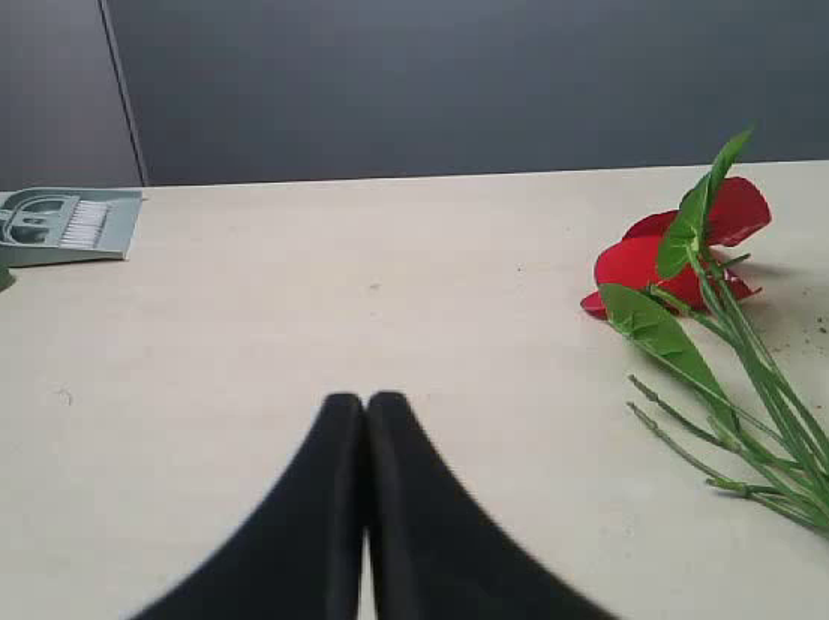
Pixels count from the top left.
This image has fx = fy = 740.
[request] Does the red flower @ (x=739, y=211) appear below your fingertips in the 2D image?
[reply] No.
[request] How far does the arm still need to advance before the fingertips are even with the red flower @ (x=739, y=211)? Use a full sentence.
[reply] Along where the gripper points, the separation between its tips and the red flower @ (x=739, y=211) is 35.0 cm.
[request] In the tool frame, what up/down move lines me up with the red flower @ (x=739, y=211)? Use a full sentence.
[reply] The gripper's vertical error to the red flower @ (x=739, y=211), expressed in its own frame, is 6.9 cm down.
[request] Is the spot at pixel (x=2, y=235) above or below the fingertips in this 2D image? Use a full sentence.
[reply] In the 2D image, the spot at pixel (x=2, y=235) is above the fingertips.
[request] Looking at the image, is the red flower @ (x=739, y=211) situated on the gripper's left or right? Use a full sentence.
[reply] The lateral correction needed for the red flower @ (x=739, y=211) is to the right.
